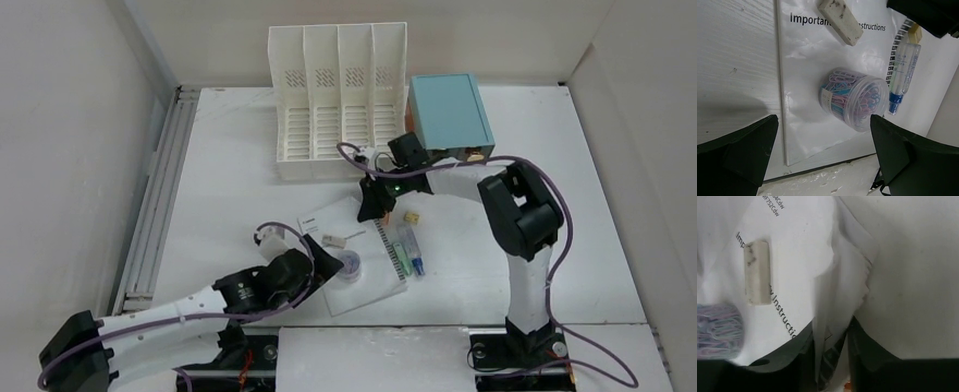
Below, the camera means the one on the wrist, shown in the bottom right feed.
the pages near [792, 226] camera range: 0.182 m
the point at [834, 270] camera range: 0.124 m
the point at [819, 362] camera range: 0.122 m
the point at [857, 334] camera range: 0.106 m
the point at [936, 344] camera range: 0.125 m
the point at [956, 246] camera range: 0.118 m
